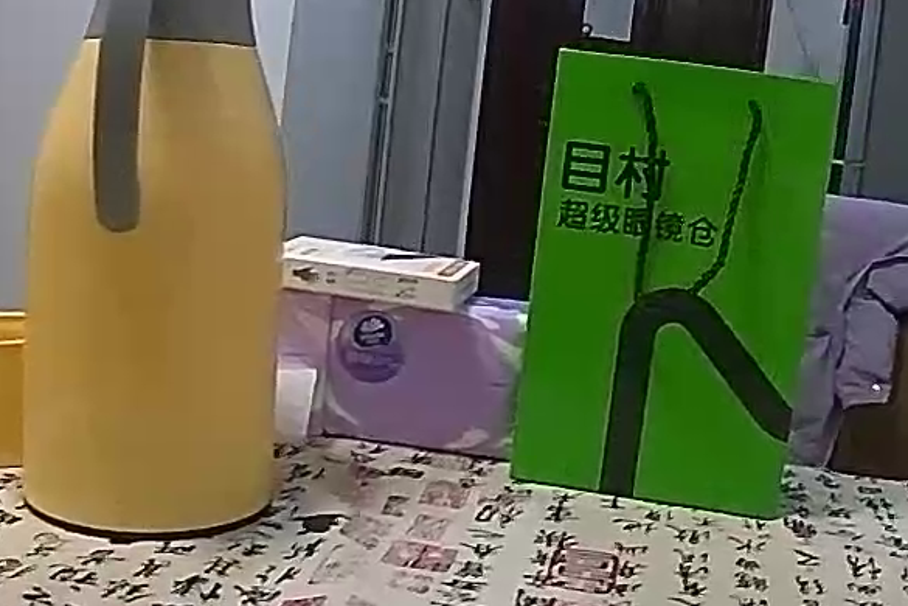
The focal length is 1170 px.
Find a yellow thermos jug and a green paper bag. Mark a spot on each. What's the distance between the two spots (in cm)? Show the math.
Yellow thermos jug: at (162, 176), depth ~ 53.1 cm
Green paper bag: at (679, 218), depth ~ 69.6 cm
Offset across the image ~ 26.9 cm
Depth offset = 69.6 - 53.1 = 16.5 cm
Straight-line distance = sqrt(offset across the image**2 + depth offset**2) = sqrt(26.9**2 + 16.5**2) = 31.6 cm
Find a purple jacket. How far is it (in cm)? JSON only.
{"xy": [894, 260], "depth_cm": 136.2}
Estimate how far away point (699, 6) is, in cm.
472.8
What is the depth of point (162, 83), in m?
0.526
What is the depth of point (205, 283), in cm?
55.9
